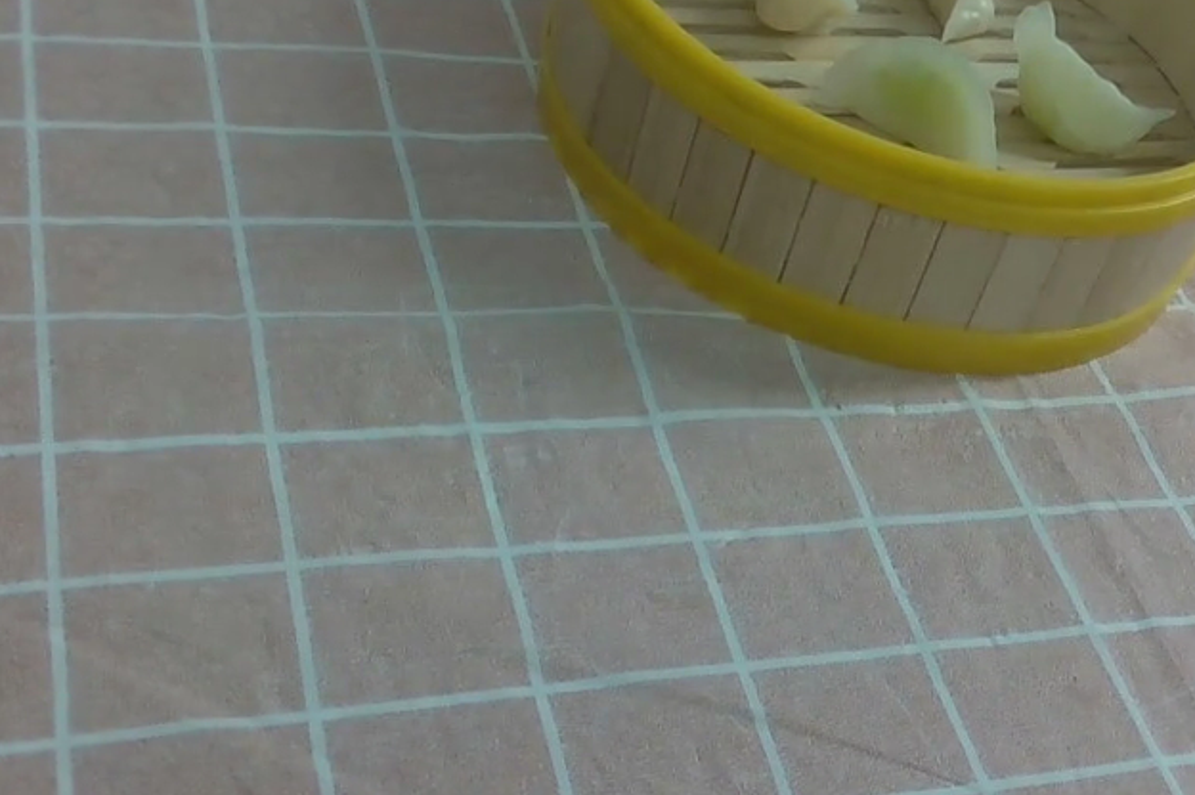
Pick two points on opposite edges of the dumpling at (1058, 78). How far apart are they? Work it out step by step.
True size ~ 5.2 cm
Endpoints: (1014, 39), (1131, 144)
Apparent size = sqrt((1131 - 1014)**2 + (144 - 39)**2) = 157 px
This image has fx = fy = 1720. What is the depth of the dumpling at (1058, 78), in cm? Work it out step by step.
Depth = focal length * true size / apparent size = 1720 * 5.2 / 157 = 57.0 cm
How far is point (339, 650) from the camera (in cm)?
37.4
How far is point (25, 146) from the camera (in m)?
0.461
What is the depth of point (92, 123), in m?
0.475
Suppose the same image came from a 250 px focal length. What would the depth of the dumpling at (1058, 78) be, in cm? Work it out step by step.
Depth = focal length * true size / apparent size = 250 * 5.2 / 157 = 8.3 cm
